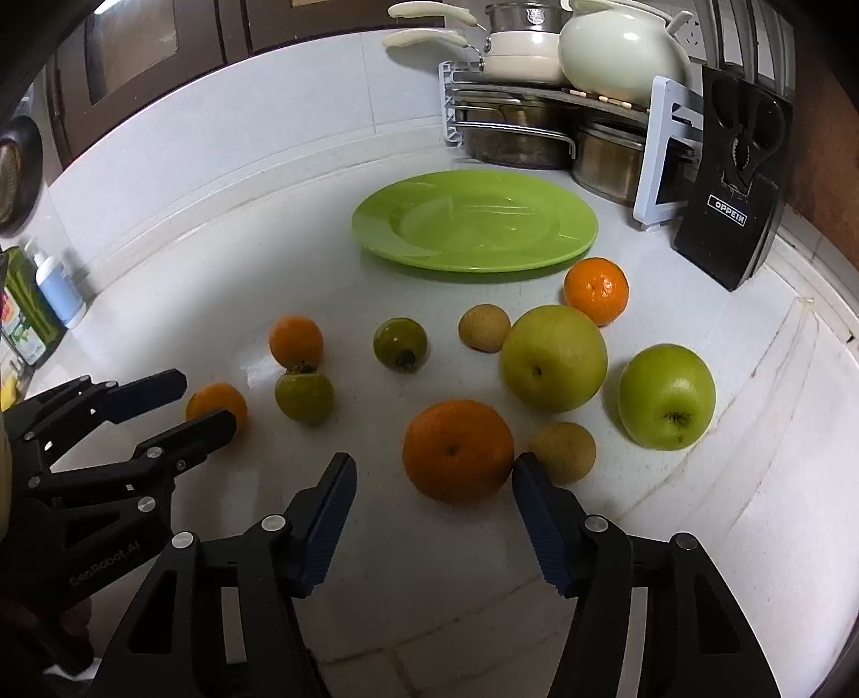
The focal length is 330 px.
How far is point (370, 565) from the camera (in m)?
0.12
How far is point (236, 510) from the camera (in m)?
0.13
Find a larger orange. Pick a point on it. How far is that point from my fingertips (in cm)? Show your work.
Where the fingertips would meet: at (437, 460), depth ≈ 12.9 cm
Larger orange: at (458, 450), depth ≈ 11.1 cm
Ahead = object depth - fingertip depth = 11.1 - 12.9 = -1.8 cm
Right of the fingertips ≈ 0.7 cm
Down from the fingertips ≈ -0.9 cm
Distance = √(ahead² + right² + down²) = √((-1.8)² + 0.7² + (-0.9)²) = 2.1 cm
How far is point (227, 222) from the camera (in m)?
0.38
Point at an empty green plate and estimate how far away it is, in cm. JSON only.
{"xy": [475, 220], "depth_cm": 27.9}
